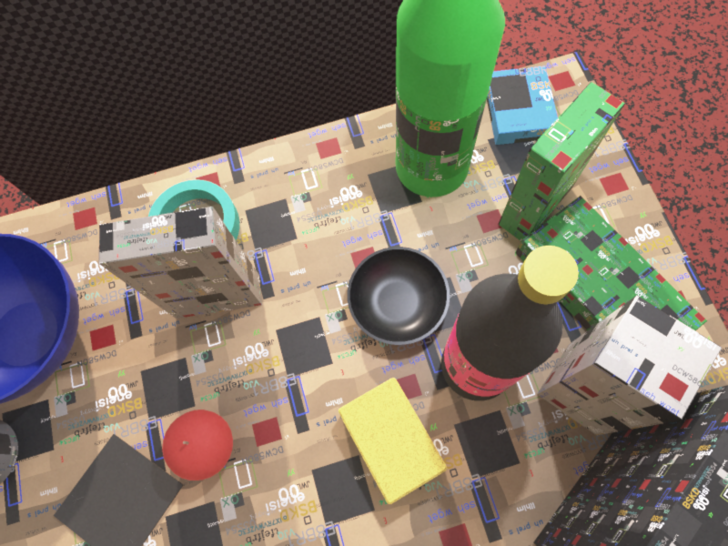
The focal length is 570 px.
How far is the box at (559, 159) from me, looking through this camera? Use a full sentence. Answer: The camera depth at the box at (559, 159) is 498 mm.
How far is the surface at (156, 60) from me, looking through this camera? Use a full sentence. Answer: From the viewpoint of this photo, the surface at (156, 60) is 871 mm away.
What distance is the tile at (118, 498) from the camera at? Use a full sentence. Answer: From the viewpoint of this photo, the tile at (118, 498) is 579 mm away.
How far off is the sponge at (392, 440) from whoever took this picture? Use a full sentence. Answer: In camera coordinates, the sponge at (392, 440) has a depth of 550 mm.
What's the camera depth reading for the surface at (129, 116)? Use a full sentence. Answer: From the viewpoint of this photo, the surface at (129, 116) is 964 mm away.
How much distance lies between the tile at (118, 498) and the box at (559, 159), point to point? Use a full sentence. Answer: The vector from the tile at (118, 498) to the box at (559, 159) has a length of 535 mm.
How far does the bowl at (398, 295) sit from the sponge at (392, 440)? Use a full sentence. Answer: The vector from the sponge at (392, 440) to the bowl at (398, 295) has a length of 160 mm.
